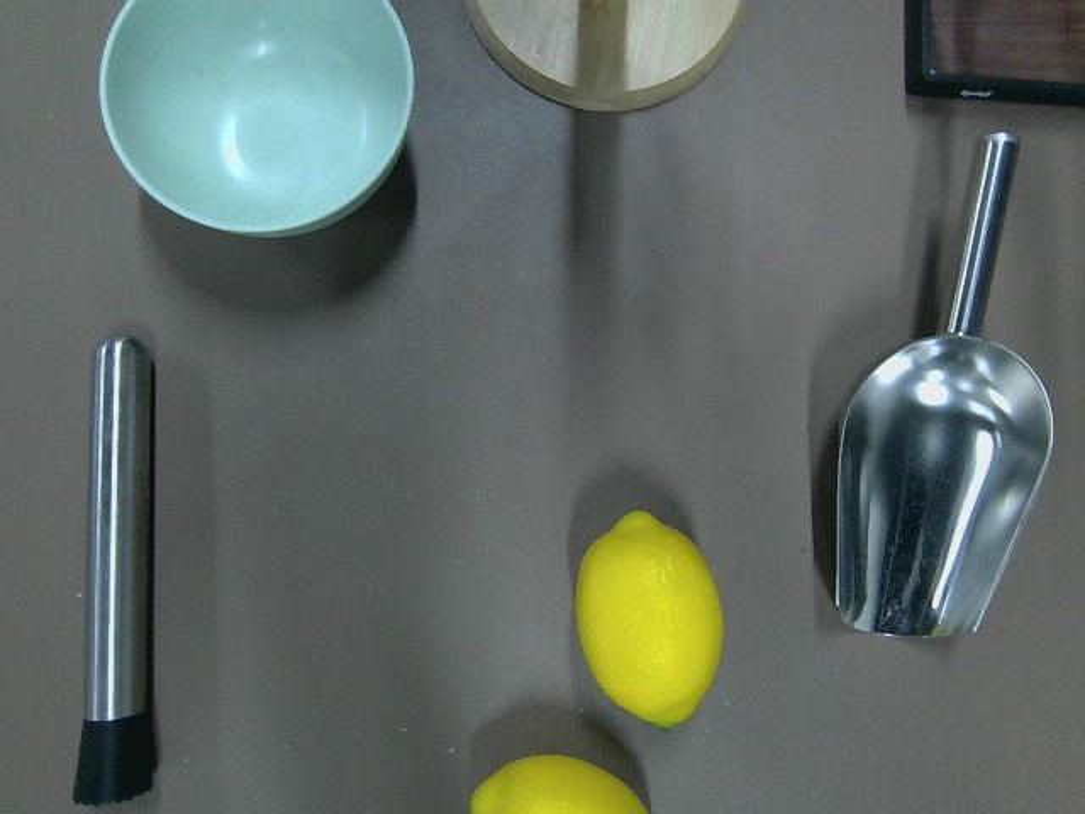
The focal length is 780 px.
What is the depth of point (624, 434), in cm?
39.0
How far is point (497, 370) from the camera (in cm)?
39.0
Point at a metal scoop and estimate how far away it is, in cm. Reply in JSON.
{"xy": [946, 424], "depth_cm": 36.8}
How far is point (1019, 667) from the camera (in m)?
0.391
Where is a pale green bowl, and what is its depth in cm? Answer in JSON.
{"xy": [258, 114], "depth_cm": 38.9}
